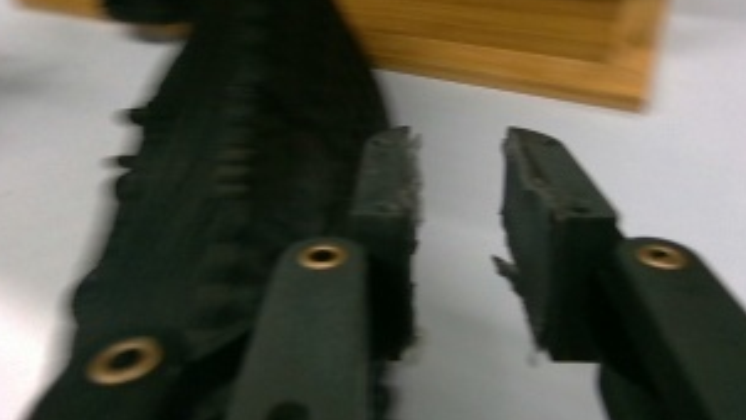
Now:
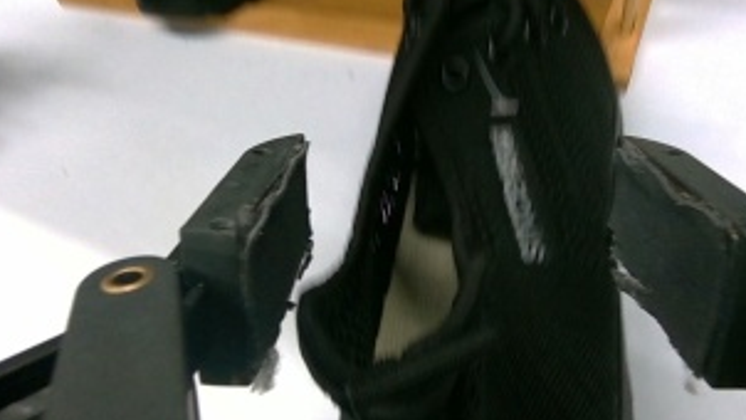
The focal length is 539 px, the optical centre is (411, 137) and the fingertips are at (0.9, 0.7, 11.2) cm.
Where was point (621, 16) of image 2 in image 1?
[627, 28]
